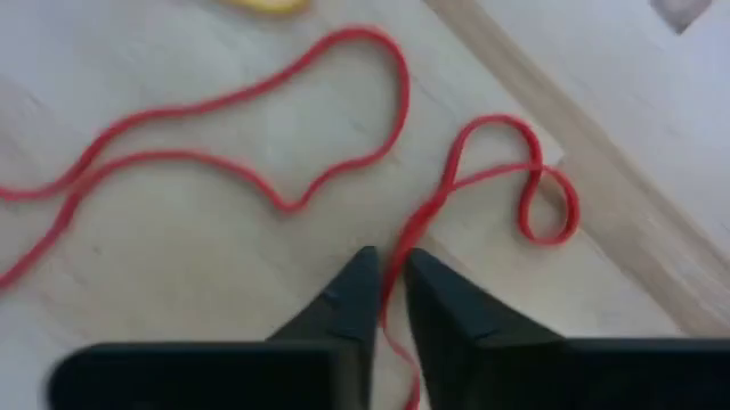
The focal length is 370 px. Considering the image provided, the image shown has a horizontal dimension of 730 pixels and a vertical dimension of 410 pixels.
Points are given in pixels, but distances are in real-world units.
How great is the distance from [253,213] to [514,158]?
0.187ft

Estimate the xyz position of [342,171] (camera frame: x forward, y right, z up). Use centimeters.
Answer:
(7.5, -0.4, 0.7)

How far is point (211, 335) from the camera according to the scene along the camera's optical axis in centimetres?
8.1

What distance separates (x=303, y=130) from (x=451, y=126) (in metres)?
0.031

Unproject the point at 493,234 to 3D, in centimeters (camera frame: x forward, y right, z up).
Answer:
(8.3, 2.9, -0.7)

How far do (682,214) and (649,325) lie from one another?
29 millimetres

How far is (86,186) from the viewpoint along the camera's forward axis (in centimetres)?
7.1

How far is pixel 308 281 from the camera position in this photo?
3.16 inches

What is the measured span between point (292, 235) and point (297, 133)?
2.1cm

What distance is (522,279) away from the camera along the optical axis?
8.7 centimetres

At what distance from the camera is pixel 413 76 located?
7.7 centimetres

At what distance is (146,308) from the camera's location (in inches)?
3.01

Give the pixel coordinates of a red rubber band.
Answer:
[345,166]

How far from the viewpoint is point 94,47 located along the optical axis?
70 mm

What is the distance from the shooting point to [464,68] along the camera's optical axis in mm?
79
